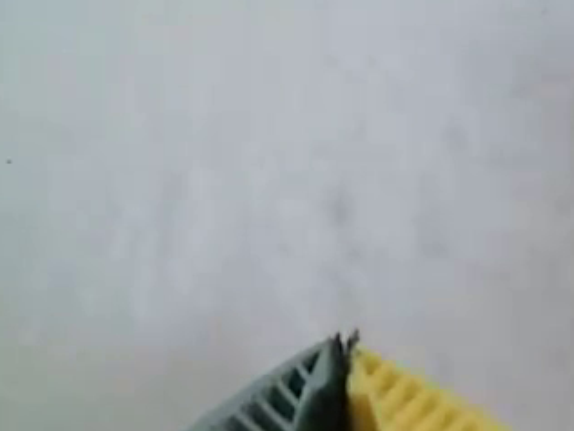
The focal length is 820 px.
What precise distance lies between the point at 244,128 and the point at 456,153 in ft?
0.205

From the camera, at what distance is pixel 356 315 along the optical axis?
20.3 cm

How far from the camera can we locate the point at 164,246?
0.743ft

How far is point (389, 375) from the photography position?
125 millimetres

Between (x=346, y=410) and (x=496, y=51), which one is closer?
(x=346, y=410)

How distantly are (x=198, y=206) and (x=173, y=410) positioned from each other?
0.057m

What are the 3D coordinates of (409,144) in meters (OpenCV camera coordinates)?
(0.034, -0.020, 0.223)

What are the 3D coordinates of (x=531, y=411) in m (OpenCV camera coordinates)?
(0.054, 0.044, 0.178)

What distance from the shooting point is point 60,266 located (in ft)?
0.759

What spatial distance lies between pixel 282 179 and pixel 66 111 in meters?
0.074

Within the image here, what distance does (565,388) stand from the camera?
179 mm

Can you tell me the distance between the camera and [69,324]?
22.1 cm

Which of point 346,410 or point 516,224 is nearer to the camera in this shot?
point 346,410

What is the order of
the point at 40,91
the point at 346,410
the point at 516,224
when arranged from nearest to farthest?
the point at 346,410
the point at 516,224
the point at 40,91

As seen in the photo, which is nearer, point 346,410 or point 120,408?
point 346,410

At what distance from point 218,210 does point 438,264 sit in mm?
63

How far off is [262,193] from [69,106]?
0.072 m

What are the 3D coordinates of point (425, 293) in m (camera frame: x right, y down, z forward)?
(0.034, 0.019, 0.200)

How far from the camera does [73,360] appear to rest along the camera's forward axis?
215 mm

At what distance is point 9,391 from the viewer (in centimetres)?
21.5

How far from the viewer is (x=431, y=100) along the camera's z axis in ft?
0.749

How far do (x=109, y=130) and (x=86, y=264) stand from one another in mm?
44

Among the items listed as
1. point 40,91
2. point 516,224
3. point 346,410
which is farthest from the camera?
point 40,91
